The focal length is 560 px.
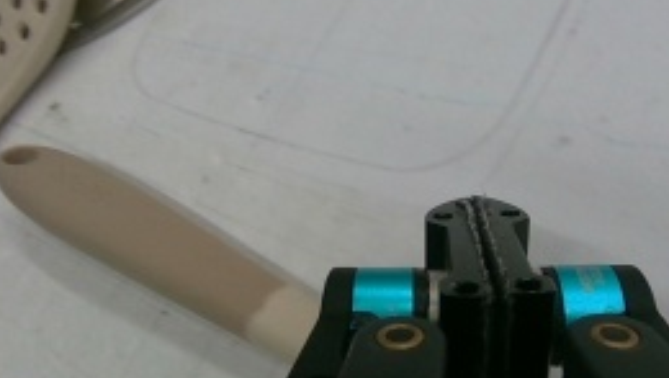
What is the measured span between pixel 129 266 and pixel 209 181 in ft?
0.104

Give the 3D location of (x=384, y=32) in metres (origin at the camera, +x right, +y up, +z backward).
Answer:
(0.015, 0.046, -0.169)

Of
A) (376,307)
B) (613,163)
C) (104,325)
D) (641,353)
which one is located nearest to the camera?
(641,353)

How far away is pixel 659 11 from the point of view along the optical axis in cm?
13.2

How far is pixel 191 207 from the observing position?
167 millimetres

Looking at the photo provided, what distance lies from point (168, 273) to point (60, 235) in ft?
0.153

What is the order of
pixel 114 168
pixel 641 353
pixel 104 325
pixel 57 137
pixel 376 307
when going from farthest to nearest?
pixel 57 137 > pixel 114 168 > pixel 104 325 > pixel 376 307 > pixel 641 353

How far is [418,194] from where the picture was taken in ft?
0.450

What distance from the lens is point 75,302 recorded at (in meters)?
0.168

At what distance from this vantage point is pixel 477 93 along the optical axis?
0.472 ft

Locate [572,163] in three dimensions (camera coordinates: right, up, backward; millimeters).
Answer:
(55, 6, -123)

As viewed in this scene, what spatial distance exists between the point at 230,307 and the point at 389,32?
0.298 feet

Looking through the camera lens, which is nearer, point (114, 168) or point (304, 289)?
point (304, 289)

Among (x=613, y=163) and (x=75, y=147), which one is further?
(x=75, y=147)

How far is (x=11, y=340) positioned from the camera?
17.2 centimetres

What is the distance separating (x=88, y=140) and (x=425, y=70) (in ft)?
0.387

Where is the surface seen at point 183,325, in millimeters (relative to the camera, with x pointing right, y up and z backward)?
(-38, -35, -148)

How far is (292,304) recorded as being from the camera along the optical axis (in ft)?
0.433

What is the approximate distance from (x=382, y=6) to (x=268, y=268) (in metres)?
0.087

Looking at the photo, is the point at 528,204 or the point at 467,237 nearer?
the point at 467,237

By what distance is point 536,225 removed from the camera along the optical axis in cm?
12.0

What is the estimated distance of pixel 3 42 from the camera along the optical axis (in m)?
0.242
